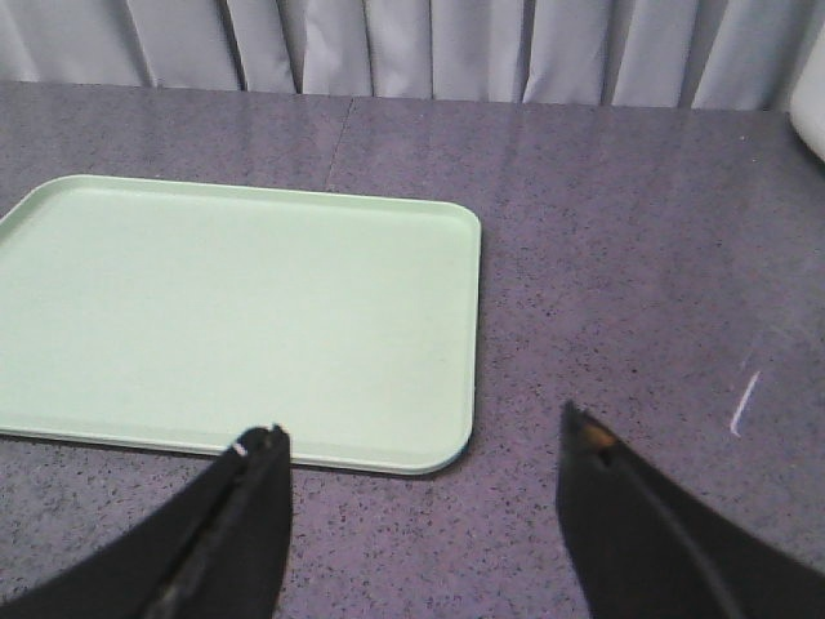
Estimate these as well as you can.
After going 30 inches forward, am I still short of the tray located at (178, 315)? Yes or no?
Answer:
no
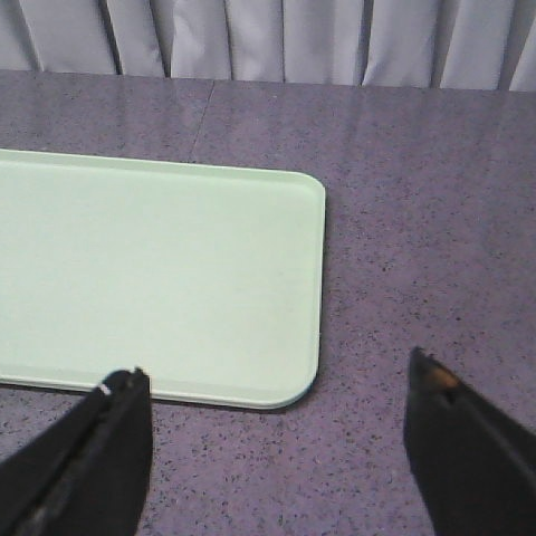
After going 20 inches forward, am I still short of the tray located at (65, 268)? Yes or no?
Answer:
no
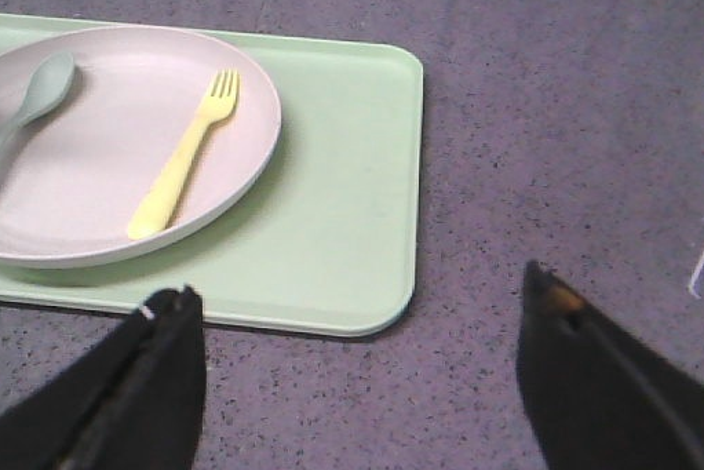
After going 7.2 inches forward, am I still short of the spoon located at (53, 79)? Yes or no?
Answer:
yes
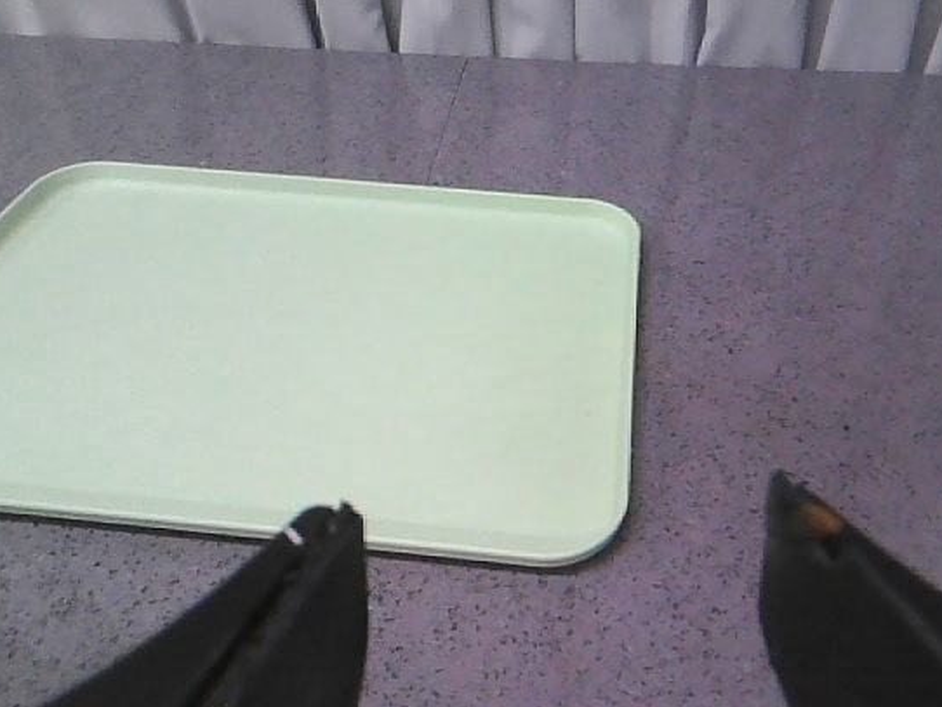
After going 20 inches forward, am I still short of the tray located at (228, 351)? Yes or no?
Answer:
no
